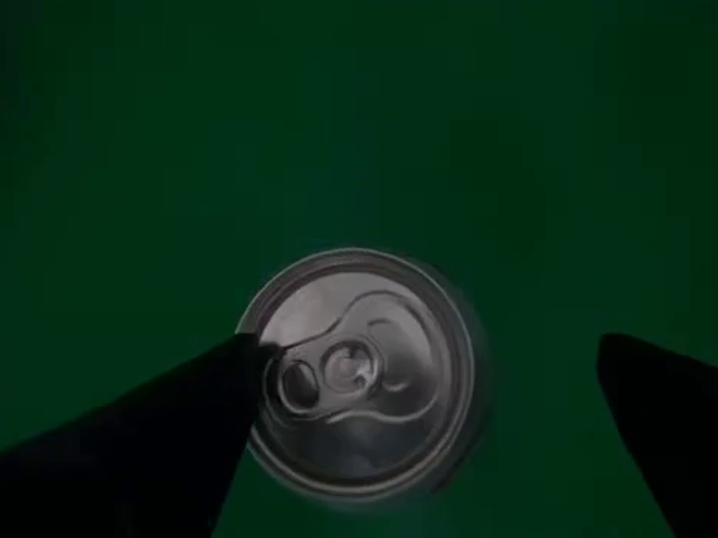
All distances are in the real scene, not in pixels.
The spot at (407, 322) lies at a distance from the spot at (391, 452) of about 1.1 in.
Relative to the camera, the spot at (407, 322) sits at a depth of 4.4 in.
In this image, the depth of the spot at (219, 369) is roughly 3.4 in.
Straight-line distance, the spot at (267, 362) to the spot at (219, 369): 0.9 in.
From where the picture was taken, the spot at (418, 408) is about 4.2 in away.
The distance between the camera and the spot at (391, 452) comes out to 4.2 in.
